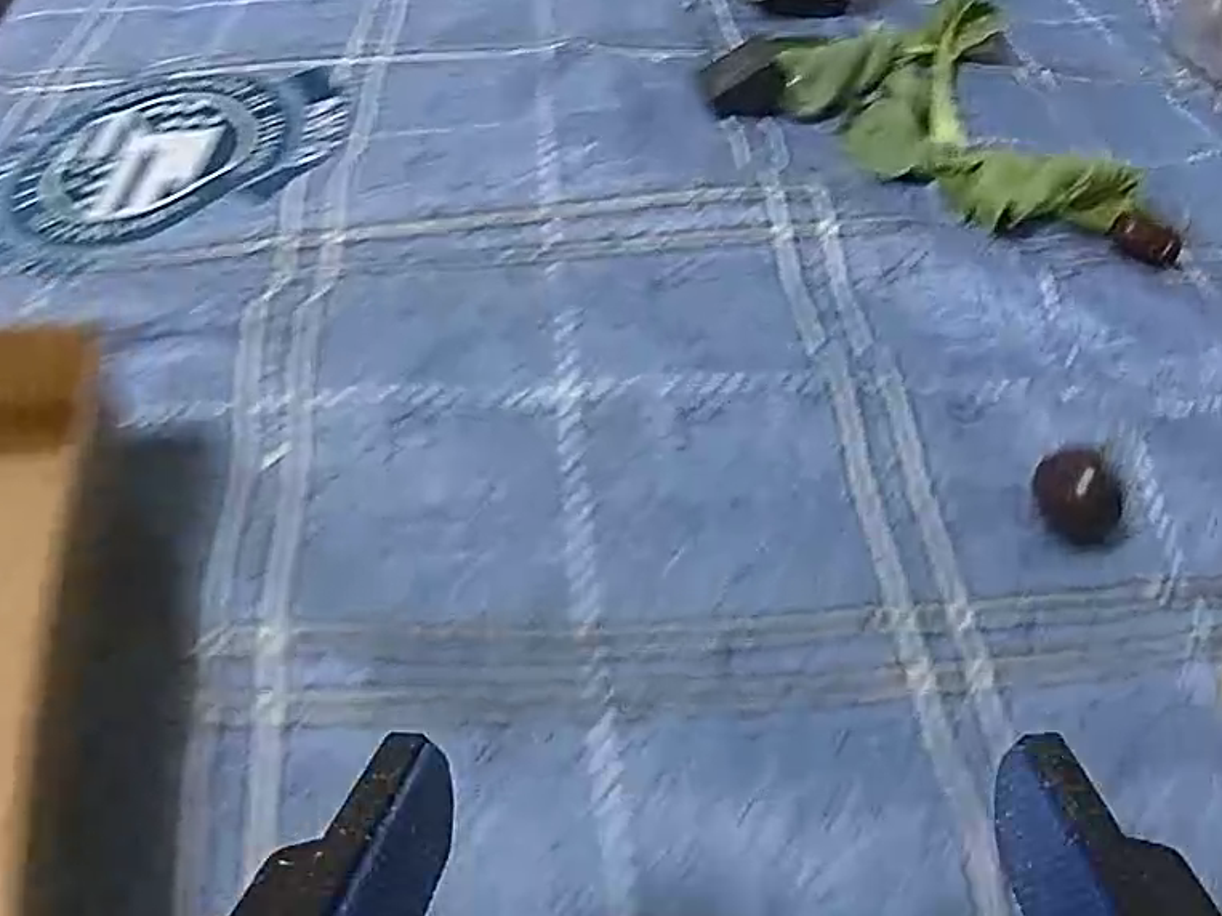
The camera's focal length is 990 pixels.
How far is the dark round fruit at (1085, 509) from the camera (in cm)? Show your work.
Physical size ≈ 2.8 cm
Edges: (1057, 448), (1102, 546)
Size in pixels = √((1102 − 1057)² + (546 − 448)²) = 108 px
Depth = focal length × physical size ÷ size in pixels = 990 × 2.8 ÷ 108 = 25.7 cm
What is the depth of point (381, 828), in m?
0.092
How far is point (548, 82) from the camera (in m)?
0.365
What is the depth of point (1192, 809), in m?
0.196
